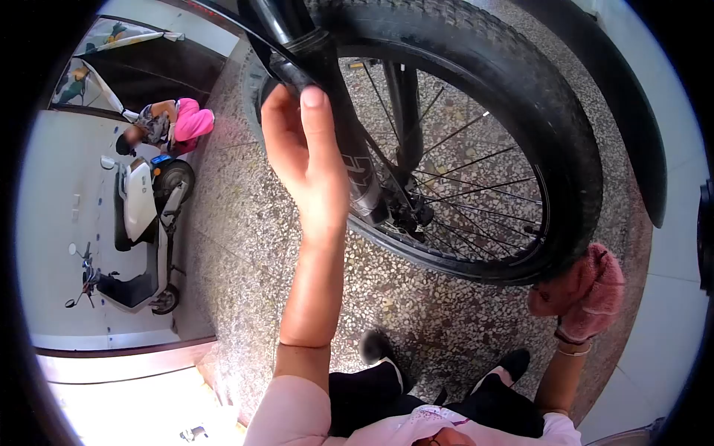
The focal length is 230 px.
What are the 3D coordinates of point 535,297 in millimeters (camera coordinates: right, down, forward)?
(279, 100, 294)

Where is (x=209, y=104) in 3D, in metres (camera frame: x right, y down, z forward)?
(-1.688, -1.417, 1.715)

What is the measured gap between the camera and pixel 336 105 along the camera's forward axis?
0.15 metres

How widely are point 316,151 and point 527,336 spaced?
0.66m

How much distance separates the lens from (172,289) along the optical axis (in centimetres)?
150.5

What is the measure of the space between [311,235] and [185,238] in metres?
1.97

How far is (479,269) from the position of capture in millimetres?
435

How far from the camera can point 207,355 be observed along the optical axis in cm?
132.9

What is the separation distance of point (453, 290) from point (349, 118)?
54.0 centimetres

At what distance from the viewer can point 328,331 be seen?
0.27 meters

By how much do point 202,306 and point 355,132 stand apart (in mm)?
1762

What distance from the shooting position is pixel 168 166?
1.20m

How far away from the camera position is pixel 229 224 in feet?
3.62

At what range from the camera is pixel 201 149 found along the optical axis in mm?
1427

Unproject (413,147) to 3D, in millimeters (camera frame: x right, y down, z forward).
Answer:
(63, -121, 290)

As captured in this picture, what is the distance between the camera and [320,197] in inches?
6.35
